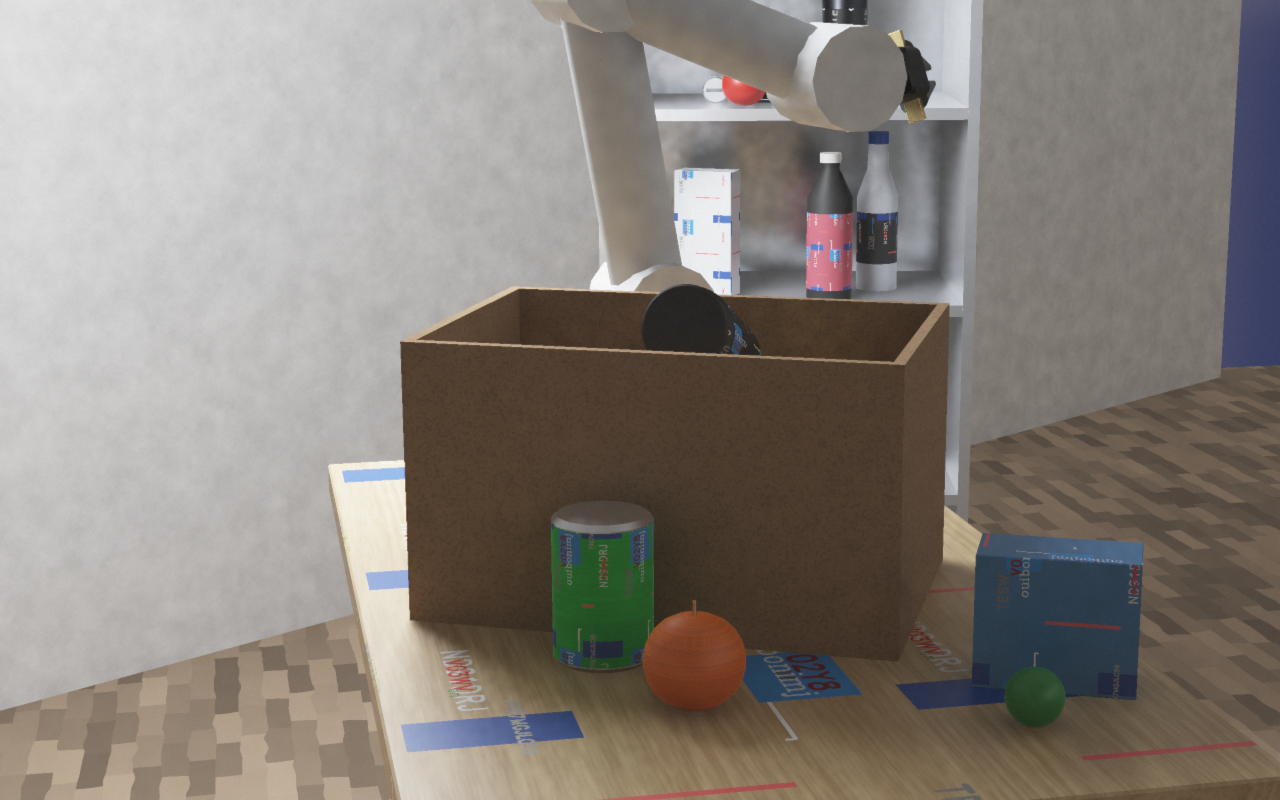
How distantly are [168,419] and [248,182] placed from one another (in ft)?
1.559

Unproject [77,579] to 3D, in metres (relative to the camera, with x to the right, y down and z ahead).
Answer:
(-1.039, 0.332, 3.734)

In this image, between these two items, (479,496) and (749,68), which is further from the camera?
(749,68)

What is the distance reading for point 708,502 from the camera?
1.481m

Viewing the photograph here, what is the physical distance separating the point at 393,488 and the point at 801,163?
1.353 meters

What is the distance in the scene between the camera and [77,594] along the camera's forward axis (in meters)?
3.738

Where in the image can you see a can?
(602,585)

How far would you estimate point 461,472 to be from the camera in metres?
1.529

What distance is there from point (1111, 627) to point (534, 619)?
1.418ft

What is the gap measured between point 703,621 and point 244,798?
2.095 meters

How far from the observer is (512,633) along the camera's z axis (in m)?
1.535

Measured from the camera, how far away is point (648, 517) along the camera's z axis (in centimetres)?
145.0

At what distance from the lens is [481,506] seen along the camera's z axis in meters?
1.530

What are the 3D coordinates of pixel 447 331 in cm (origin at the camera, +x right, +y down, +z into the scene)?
(-15.1, -5.4, 159.0)

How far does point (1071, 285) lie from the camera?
5773 millimetres

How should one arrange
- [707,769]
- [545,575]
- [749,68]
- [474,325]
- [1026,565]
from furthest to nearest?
[749,68], [474,325], [545,575], [1026,565], [707,769]

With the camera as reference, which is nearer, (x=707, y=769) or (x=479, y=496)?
(x=707, y=769)

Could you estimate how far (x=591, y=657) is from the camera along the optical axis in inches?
56.81
